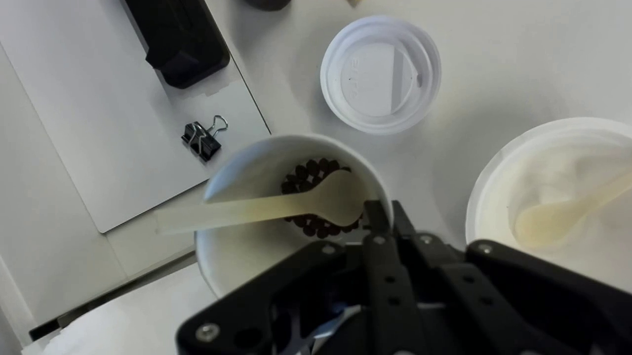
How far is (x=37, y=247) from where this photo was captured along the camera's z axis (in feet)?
0.957

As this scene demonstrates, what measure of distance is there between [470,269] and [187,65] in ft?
0.938

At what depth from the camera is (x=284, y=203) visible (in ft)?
0.639

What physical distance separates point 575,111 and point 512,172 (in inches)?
3.05

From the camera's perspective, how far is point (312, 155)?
0.202 metres

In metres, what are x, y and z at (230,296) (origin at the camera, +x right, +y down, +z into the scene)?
(-0.024, 0.032, 0.098)

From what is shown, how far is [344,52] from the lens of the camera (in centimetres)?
30.4

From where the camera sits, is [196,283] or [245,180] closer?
[245,180]

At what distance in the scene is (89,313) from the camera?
0.256 meters

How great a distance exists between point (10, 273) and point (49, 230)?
54mm

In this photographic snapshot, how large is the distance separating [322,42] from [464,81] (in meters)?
0.129

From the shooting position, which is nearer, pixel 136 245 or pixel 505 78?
pixel 505 78

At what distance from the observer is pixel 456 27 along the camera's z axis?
0.310m

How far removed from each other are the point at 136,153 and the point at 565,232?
1.279 feet

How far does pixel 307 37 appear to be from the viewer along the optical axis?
0.327m

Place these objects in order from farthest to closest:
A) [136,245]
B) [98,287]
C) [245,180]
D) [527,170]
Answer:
[136,245], [98,287], [527,170], [245,180]

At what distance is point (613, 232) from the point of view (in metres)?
0.301

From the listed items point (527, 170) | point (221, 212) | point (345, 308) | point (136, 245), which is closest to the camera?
point (345, 308)

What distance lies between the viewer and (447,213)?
0.321 meters

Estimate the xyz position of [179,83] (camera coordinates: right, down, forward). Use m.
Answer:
(-0.124, -0.087, 0.324)

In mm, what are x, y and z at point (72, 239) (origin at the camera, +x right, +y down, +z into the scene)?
(-222, 54, 327)

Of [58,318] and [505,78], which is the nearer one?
[58,318]

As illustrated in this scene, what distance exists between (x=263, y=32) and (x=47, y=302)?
0.283 metres
